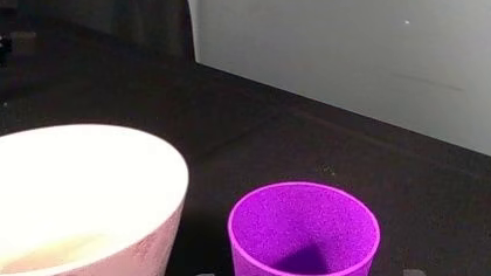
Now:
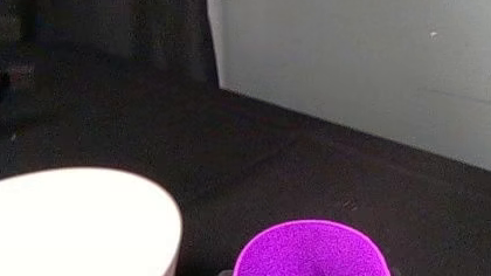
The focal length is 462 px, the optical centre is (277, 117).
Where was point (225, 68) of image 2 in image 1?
[201, 45]
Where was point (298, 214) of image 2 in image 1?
[282, 177]
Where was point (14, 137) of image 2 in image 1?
[6, 103]
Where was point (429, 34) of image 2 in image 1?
[402, 22]
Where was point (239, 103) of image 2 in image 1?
[222, 80]
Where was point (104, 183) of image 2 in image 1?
[111, 137]
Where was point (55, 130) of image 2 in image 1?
[44, 99]
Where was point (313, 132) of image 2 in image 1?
[294, 107]
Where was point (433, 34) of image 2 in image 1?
[406, 22]
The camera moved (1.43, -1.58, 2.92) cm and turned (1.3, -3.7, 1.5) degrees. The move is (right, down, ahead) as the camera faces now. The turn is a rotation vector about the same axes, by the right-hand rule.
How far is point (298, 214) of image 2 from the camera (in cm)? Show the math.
In image 1: (282, 177)
Lens distortion: small
With the camera's turn undone = (282, 177) rotated by (-1.3, 3.7, -1.5) degrees = (314, 187)
Disparity in y = 187 - 214 = -27 px
Pixels from centre = 187 - 117 = 70 px
Depth = (focal length * move down - pixels from centre * move ahead) / disparity = (462 * (-1.58) - 70 * 2.92) / (-27) = (-729.96 - 204.4) / (-27) = -934.36 / (-27) = 34.6 cm
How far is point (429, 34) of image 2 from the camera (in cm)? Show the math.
In image 1: (402, 22)
Lens distortion: small
With the camera's turn undone = (402, 22) rotated by (-1.3, 3.7, -1.5) degrees = (432, 27)
Disparity in y = 27 - 34 = -7 px, too small to triangulate
Estimated depth ~ 71.2 cm
